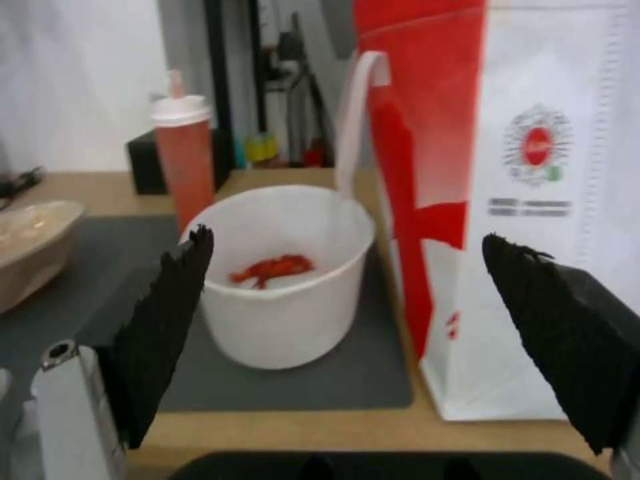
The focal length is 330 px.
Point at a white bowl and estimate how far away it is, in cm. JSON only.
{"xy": [283, 325], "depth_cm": 32.3}
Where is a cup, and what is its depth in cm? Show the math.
Location: (181, 115)
Edge pixels: (159, 154), (210, 145)
Size in pixels = sqrt((210 - 159)^2 + (154 - 145)^2) = 52 px
Actual size ≈ 7.4 cm
Depth = focal length * actual size / size in pixels = 330 * 7.4 / 52 = 47.0 cm
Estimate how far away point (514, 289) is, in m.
0.10
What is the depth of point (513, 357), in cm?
28.4
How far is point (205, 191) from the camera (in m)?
0.50
